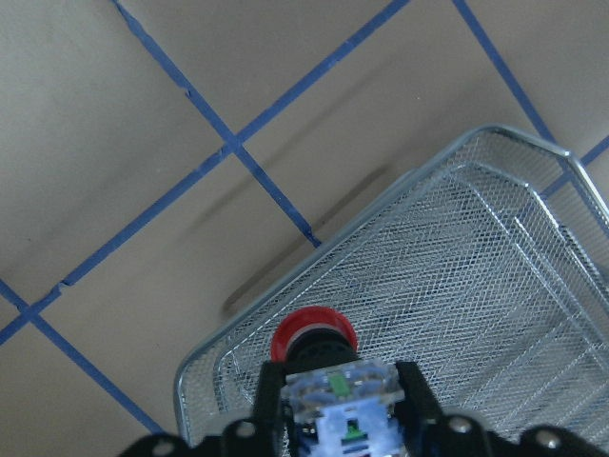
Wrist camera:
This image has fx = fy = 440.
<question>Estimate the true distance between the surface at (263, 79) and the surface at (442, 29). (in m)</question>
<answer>About 0.168 meters.</answer>
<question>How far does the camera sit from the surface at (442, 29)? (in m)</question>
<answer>About 0.399 meters.</answer>
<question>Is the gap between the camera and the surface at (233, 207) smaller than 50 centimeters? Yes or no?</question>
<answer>Yes.</answer>
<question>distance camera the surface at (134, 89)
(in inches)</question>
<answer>About 14.8 inches.</answer>
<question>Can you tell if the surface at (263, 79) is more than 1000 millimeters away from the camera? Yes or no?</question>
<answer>No.</answer>
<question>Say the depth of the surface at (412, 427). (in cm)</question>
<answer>About 12.8 centimeters.</answer>
